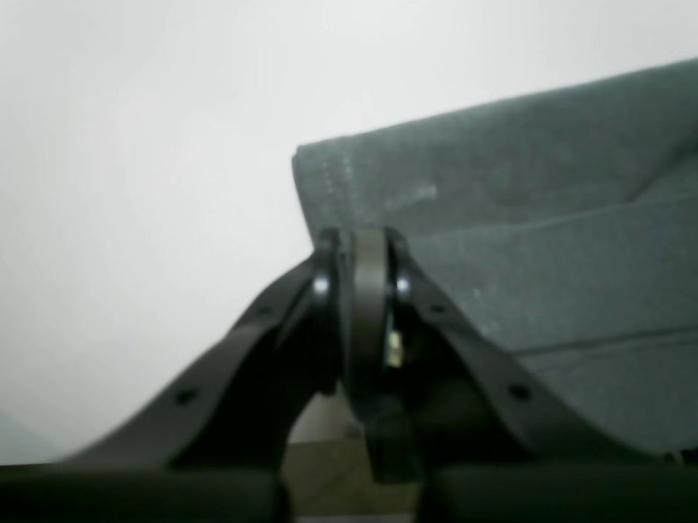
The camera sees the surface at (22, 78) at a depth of one hundred forty-four millimetres.
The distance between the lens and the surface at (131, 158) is one hundred forty-nine millimetres.
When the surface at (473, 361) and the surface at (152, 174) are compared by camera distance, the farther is the surface at (152, 174).
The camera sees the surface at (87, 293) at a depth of one hundred seventy-nine millimetres.
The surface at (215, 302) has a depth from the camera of one hundred seventy-one millimetres.
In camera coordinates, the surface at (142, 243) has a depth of one hundred sixty-three millimetres.
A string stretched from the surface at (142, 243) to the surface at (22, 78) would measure sixty-nine millimetres.
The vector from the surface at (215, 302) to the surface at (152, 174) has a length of fifty-six millimetres.
